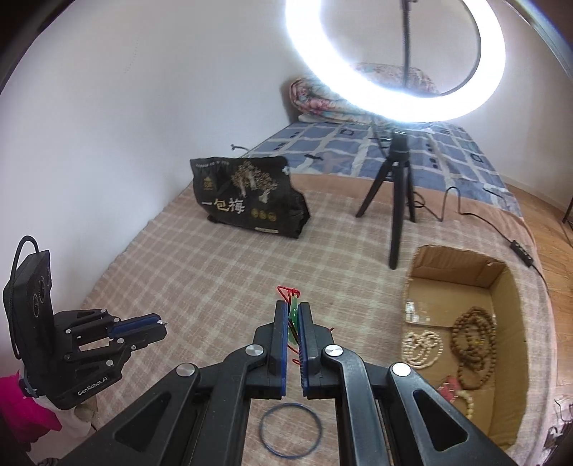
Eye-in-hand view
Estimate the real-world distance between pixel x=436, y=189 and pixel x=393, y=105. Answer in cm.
37.7
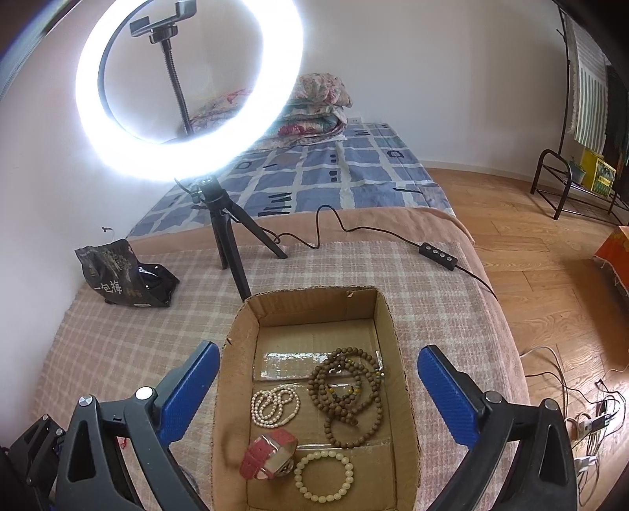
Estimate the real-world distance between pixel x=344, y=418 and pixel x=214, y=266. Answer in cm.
35.4
